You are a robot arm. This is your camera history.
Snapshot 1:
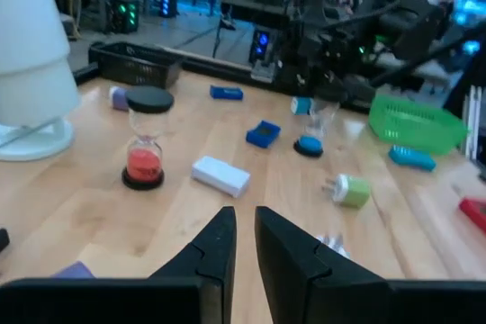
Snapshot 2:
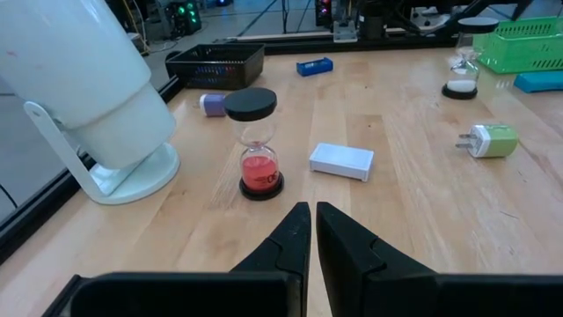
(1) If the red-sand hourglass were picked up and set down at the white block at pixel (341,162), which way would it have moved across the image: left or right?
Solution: right
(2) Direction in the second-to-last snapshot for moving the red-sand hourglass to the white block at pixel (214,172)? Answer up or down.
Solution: down
